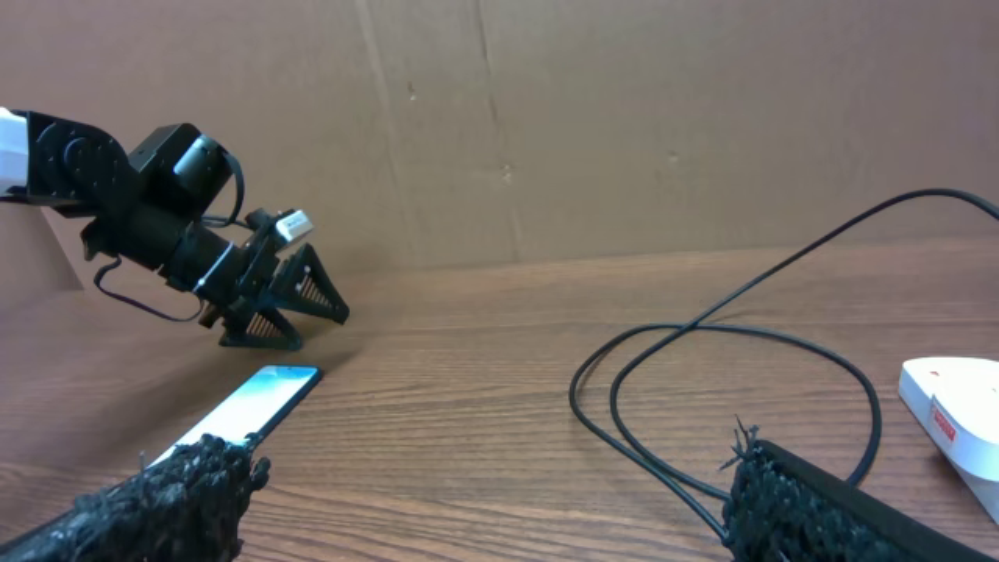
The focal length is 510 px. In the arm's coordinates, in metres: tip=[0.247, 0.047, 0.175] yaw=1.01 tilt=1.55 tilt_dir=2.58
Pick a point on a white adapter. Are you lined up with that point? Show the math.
White adapter: at (948, 384)
Going straight down, the gripper lands: below the picture
Error right in the picture ≈ 0.242 m
Error up in the picture ≈ 0.170 m
Picture right, in the arm's axes = (cos(yaw), sin(yaw)) = (cos(1.01), sin(1.01)) = (0.532, 0.847)
Picture up, in the arm's axes = (-sin(yaw), cos(yaw)) = (-0.847, 0.532)
Move = error right · picture right + error up · picture up = 0.242 · (0.532, 0.847) + 0.170 · (-0.847, 0.532) = (-0.015, 0.295) m
Target = tip + move = (0.247, 0.047) + (-0.015, 0.295) = (0.232, 0.342) m
Distance to move = √((-0.015)² + 0.295²) = 0.295 m
Lined up (within 0.02 m)? 0.295 ≥ 0.02, so no
